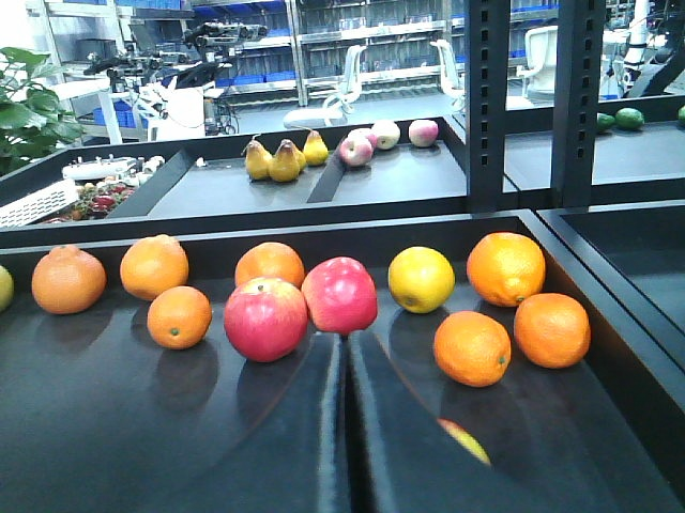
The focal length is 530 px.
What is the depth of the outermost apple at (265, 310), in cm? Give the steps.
True size ≈ 9.7 cm
Edges: (265, 277), (265, 361)
Apparent size = 361 - 277 = 84 px
Depth = focal length * true size / apparent size = 530 * 9.7 / 84 = 61.2 cm
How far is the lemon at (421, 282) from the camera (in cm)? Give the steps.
True size ≈ 8.2 cm
Edges: (421, 247), (421, 312)
Apparent size = 312 - 247 = 65 px
Depth = focal length * true size / apparent size = 530 * 8.2 / 65 = 66.9 cm
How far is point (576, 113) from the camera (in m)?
0.757
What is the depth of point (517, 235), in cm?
67.9
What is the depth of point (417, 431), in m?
0.079
